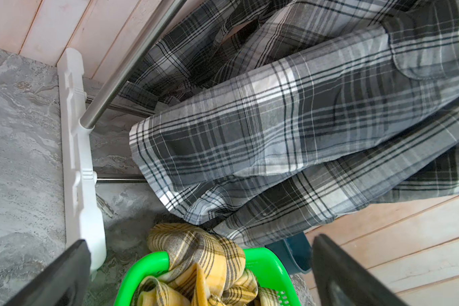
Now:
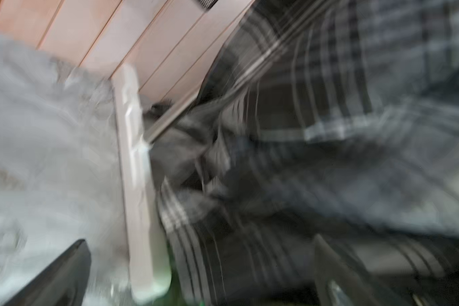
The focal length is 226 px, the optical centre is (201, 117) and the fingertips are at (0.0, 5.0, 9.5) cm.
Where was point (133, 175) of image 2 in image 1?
[71, 159]
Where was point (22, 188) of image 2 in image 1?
out of view
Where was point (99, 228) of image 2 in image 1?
[31, 213]
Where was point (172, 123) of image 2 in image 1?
[107, 103]
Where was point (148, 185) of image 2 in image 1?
[86, 167]
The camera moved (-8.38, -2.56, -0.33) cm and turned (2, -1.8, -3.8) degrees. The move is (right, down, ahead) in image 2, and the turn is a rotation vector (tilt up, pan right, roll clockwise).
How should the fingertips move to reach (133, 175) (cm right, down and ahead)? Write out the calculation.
In image 1: (71, 159)
Lens distortion: small
Without the rotation = (71, 159) rotated by (-2, 1.8, 3.8) degrees = (77, 158)
Shift in x = 77 - 133 = -56 px
Pixels from centre = 77 - 201 = -124 px
Depth = (focal length * move right - pixels from centre * move ahead) / shift = (226 * (-8.38) - (-124) * (-0.33)) / (-56) = (-1893.88 - 40.92) / (-56) = -1934.8 / (-56) = 34.5 cm
Right of the camera ~ -10.4 cm
Down from the camera ~ 8.3 cm
Offset = (right, down, depth) - fingertips = (-10.4, 8.3, 34.5) - (0.0, 5.0, 9.5) = (-10.4, 3.3, 25.0) cm
Between the fingers? no
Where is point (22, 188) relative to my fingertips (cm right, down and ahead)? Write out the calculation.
In image 1: out of view, so can't triangulate
Depth ~ 26.1 cm
Right of the camera ~ -20.7 cm
Down from the camera ~ 7.7 cm
Offset = (right, down, depth) - fingertips = (-20.7, 7.7, 26.1) - (0.0, 5.0, 9.5) = (-20.7, 2.7, 16.6) cm
Between the fingers? no
